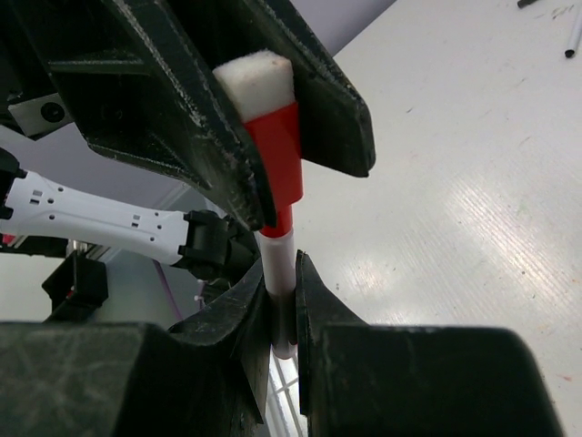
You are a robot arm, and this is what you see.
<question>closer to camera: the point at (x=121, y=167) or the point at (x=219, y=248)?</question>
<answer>point at (x=219, y=248)</answer>
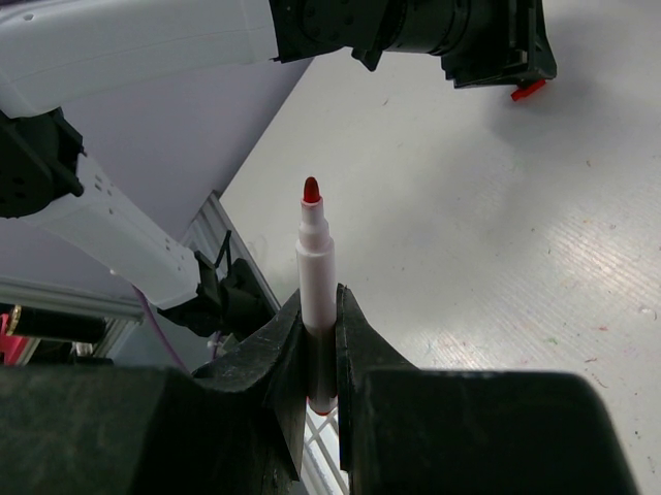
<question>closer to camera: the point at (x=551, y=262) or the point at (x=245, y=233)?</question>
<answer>point at (x=551, y=262)</answer>
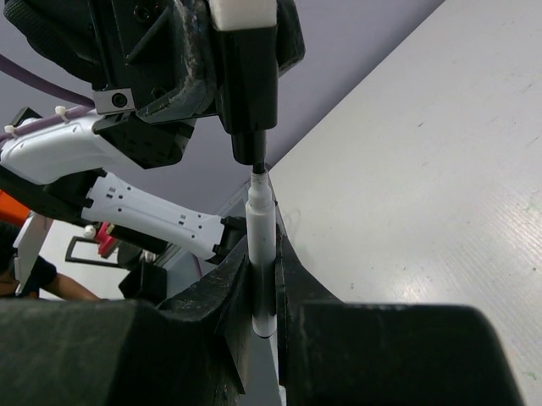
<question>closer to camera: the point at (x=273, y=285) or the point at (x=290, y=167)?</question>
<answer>point at (x=273, y=285)</answer>
